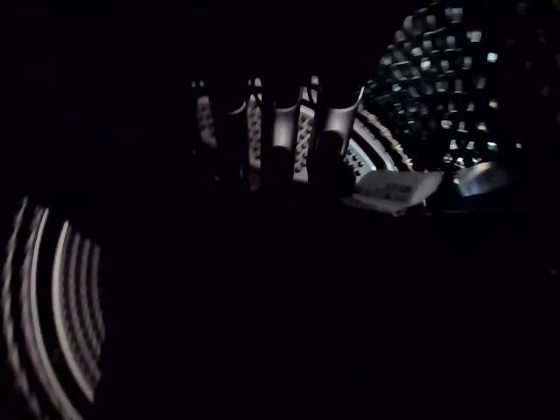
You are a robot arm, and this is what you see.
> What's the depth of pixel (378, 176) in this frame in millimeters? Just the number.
99
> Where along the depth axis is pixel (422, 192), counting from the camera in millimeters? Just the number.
87
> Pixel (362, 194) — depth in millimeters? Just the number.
94
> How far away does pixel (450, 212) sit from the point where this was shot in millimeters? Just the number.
98
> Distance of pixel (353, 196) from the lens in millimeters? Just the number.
95
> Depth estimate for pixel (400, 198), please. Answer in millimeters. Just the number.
87
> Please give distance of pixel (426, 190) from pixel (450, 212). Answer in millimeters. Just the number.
18
